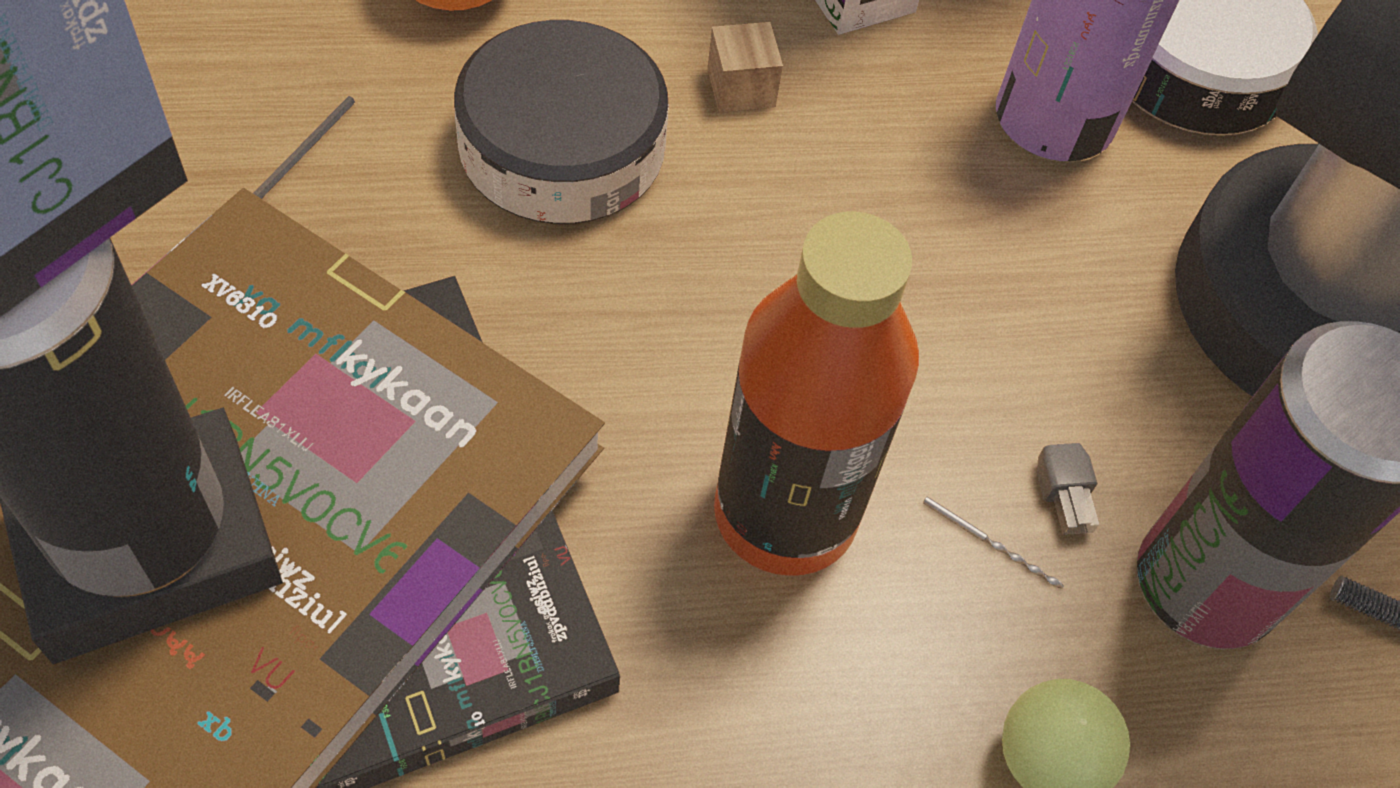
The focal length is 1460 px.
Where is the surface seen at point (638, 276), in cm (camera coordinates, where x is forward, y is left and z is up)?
(57.7, 2.4, 4.6)

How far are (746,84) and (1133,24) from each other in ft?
0.514

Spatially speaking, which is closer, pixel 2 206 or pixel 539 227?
pixel 2 206

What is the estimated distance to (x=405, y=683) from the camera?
0.468 m

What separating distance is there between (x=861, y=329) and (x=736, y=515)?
11.4cm

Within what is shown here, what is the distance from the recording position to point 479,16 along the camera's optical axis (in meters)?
0.643

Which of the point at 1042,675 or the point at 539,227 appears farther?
the point at 539,227

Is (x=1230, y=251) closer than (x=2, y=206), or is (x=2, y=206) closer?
(x=2, y=206)

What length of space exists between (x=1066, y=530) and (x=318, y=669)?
262mm

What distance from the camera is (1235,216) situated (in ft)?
1.870

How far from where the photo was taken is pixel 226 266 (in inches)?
20.55

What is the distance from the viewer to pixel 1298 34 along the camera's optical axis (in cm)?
62.5

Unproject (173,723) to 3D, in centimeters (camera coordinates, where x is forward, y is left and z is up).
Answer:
(43.6, 15.7, -9.8)

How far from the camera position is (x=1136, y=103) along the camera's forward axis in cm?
63.8

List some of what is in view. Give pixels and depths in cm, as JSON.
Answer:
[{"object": "cube", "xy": [744, 66], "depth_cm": 60.5}]

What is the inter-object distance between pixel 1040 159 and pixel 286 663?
0.372 m

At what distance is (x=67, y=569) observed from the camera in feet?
1.366

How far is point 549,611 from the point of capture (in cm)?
48.4
